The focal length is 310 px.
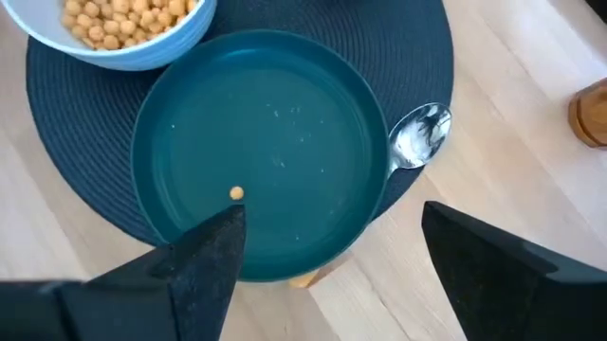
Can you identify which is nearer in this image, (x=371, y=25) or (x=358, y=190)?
(x=358, y=190)

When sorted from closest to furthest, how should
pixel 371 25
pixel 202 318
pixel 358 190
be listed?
pixel 202 318, pixel 358 190, pixel 371 25

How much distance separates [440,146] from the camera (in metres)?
0.27

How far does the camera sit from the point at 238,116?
26.3cm

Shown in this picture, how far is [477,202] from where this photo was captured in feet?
0.87

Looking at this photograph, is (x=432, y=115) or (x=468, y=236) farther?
(x=432, y=115)

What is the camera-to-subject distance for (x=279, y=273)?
228 millimetres

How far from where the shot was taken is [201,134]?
10.19 inches

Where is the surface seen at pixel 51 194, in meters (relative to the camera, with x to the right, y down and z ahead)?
(-0.211, 0.021, 0.258)

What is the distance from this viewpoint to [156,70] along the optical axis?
0.903ft

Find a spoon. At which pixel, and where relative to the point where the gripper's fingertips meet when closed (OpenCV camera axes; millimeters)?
(418, 135), offset (88, -47, 147)

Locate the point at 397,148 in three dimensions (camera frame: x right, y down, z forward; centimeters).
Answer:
(8.2, -1.8, 25.9)

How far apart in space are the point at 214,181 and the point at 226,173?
1.1 cm

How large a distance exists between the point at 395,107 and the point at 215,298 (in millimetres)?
242

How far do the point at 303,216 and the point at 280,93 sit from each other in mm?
108

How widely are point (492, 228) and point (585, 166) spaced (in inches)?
11.09

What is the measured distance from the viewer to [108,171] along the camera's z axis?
258 mm

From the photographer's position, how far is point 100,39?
24.1 centimetres
